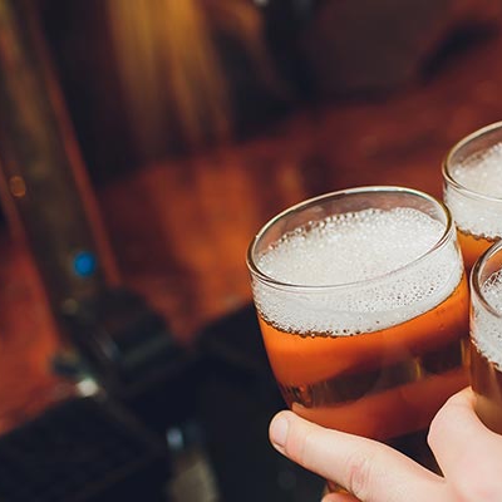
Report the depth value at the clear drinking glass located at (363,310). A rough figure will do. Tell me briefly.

53cm or so.

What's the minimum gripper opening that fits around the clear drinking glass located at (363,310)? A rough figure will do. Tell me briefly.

Probably around 8cm.

